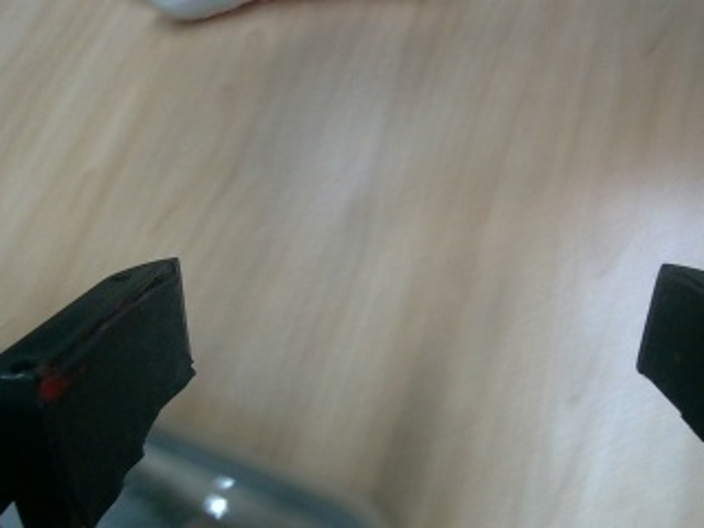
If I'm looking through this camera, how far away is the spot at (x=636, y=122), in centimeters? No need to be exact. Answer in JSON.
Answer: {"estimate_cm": 23}
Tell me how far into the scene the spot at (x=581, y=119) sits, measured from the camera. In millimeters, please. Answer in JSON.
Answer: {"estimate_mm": 240}
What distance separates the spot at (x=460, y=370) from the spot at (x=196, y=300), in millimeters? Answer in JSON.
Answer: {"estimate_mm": 136}
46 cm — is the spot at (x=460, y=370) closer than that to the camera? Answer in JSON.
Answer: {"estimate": true}
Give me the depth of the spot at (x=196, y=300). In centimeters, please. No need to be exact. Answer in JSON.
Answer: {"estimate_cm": 25}
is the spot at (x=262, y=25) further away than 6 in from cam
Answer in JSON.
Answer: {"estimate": true}
